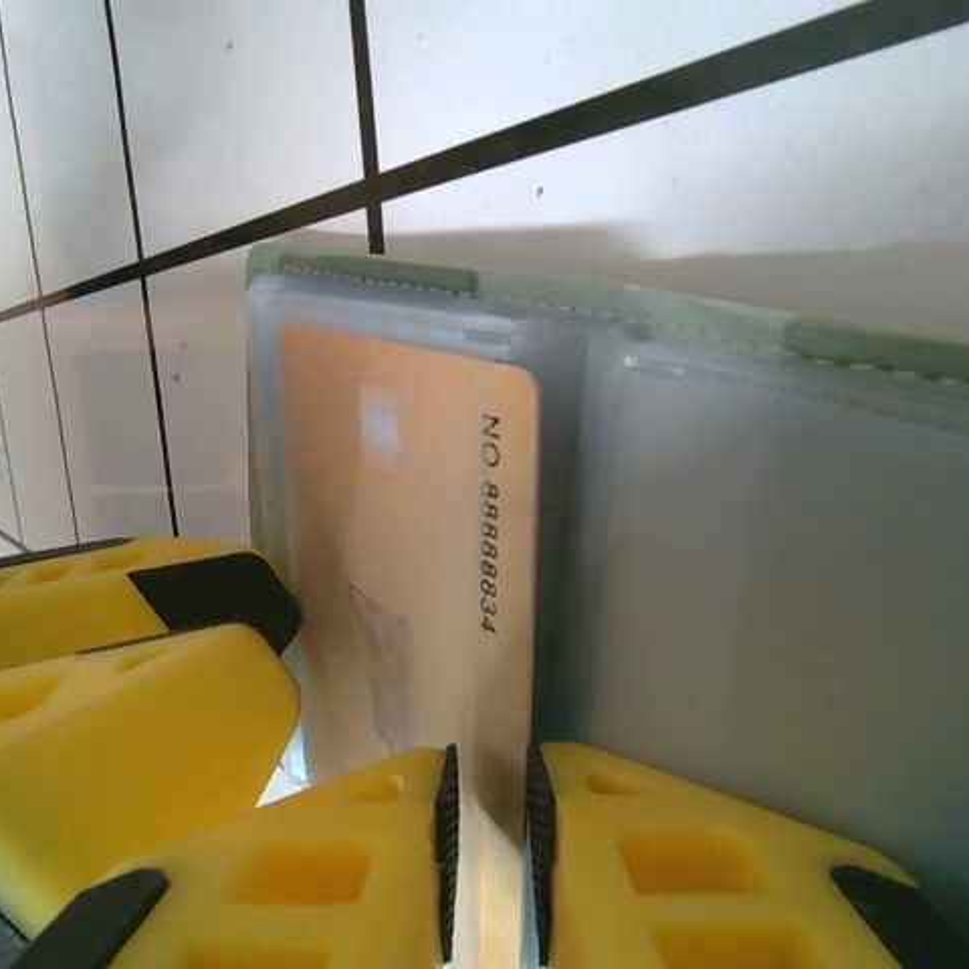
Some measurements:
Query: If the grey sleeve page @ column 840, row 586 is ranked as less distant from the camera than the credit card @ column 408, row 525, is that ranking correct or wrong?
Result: Correct
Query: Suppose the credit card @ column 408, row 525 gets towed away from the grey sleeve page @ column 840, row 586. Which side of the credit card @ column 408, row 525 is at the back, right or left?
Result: Right
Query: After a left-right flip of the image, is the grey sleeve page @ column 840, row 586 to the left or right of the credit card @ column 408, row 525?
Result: Left
